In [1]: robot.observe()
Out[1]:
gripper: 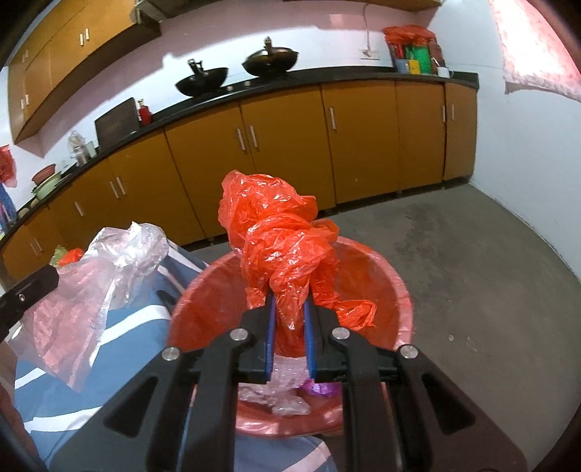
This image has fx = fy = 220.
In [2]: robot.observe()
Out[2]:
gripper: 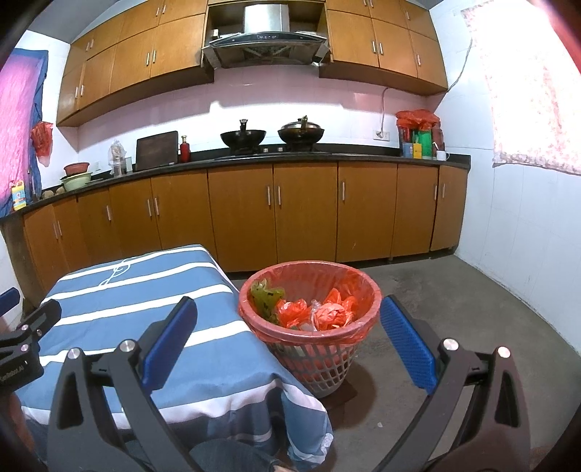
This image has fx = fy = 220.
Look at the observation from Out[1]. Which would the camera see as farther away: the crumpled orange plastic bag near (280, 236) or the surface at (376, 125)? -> the surface at (376, 125)
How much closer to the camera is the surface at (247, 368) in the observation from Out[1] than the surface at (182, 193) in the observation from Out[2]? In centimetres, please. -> 114.0 centimetres
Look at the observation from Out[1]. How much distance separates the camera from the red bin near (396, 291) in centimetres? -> 21.9 centimetres
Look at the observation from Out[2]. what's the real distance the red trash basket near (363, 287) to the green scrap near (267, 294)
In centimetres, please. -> 21.0 centimetres
